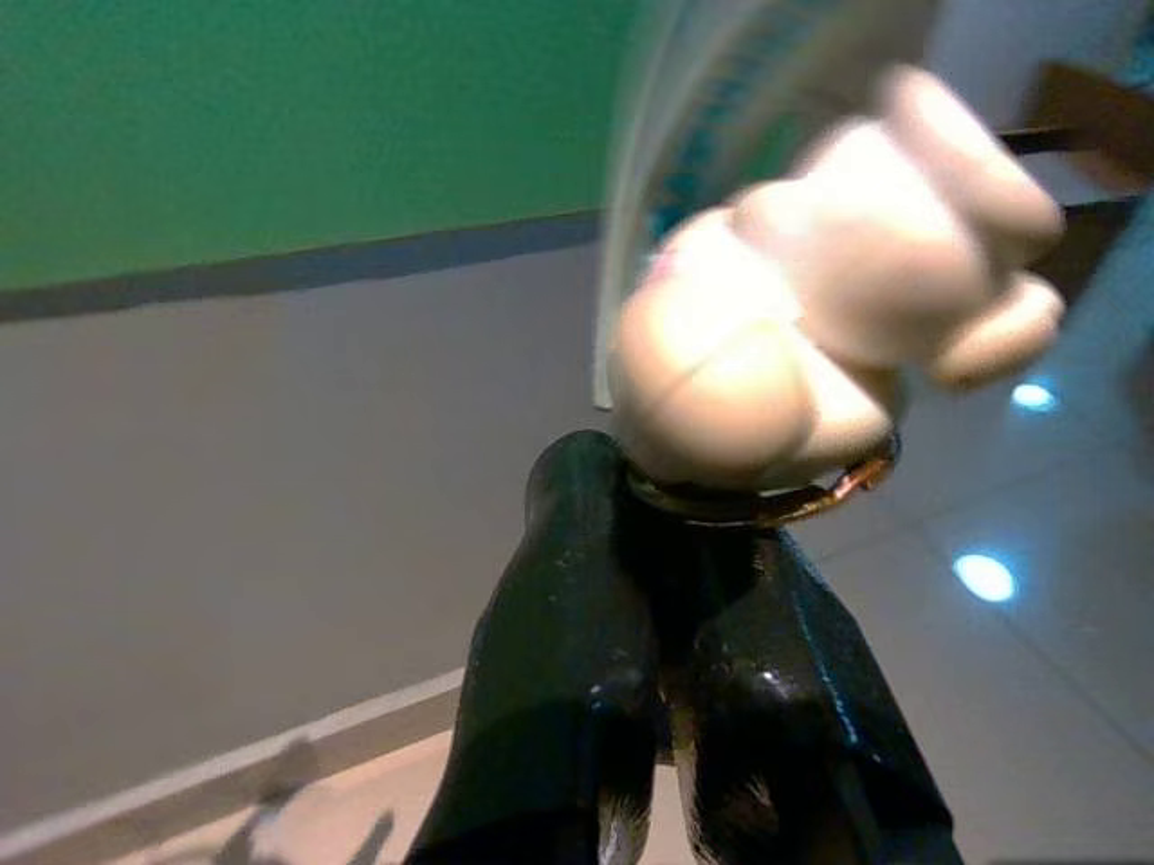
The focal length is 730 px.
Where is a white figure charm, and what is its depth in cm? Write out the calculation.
Location: (770, 328)
Endpoints: (631, 459), (1021, 171)
Size in the image = sqrt((1021 - 631)^2 + (459 - 171)^2) = 485 px
True size ≈ 4.2 cm
Distance = focal length * true size / size in the image = 730 * 4.2 / 485 = 6.3 cm
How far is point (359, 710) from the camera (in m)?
0.776
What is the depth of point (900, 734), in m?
0.060
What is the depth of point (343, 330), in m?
0.437
